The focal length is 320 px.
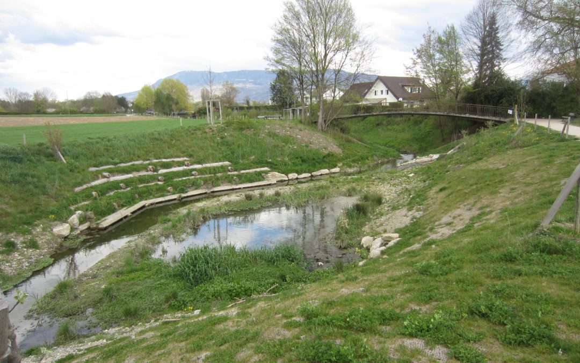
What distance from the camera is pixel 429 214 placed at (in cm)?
1208

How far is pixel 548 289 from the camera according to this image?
4.81 m

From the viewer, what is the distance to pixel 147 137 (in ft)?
86.6

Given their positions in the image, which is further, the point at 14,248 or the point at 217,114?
the point at 217,114

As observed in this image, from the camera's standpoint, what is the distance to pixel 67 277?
1103 cm

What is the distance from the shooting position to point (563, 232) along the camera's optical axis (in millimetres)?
6246

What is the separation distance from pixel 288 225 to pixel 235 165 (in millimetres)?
12978

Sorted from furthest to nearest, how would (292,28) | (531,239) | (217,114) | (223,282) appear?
(217,114), (292,28), (223,282), (531,239)

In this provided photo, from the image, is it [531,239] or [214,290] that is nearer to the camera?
[531,239]

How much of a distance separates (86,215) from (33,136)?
12553mm

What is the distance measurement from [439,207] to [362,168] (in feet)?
61.8

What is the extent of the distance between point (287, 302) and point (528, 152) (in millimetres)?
13054

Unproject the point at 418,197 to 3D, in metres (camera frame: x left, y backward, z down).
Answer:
(-5.92, -14.82, 0.72)

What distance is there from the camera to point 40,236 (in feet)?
44.6

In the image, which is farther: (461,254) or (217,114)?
(217,114)

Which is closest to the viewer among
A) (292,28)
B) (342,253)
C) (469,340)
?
(469,340)

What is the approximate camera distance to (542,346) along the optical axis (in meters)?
3.77

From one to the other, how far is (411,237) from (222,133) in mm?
24004

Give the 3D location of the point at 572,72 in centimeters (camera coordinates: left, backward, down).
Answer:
(-1998, -2280, -768)

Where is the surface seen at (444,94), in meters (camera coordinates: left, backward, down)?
(-17.81, -37.00, -10.00)

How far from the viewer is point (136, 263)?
1145 centimetres

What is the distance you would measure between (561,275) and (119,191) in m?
20.5

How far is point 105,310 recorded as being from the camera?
8555mm
